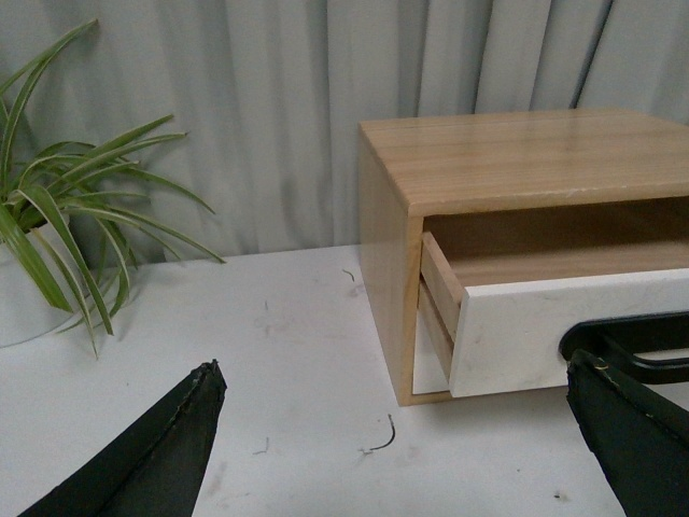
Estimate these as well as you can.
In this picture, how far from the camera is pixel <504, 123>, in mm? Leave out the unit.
484
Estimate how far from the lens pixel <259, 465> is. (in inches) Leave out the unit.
14.2
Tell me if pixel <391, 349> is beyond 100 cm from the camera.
No
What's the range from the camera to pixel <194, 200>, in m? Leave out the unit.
0.607
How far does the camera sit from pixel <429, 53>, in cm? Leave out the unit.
52.6
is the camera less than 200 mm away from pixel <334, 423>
No
